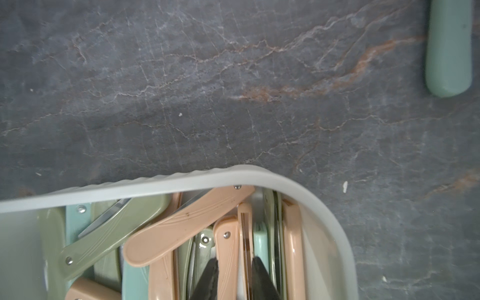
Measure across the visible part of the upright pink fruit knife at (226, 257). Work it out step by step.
Actual size ≈ 1.6 cm
Opposite edges: (216, 258), (238, 257)
Apparent size = √((238 − 216)² + (258 − 257)²) = 22 px
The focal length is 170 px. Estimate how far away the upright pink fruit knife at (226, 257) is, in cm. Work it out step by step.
Depth = focal length × actual size / apparent size = 170 × 1.6 / 22 = 12.4 cm
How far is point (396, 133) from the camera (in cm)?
12.6
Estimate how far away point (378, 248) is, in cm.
13.8
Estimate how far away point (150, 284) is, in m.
0.126
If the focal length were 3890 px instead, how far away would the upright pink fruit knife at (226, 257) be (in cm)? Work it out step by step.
Depth = focal length × actual size / apparent size = 3890 × 1.6 / 22 = 282.9 cm
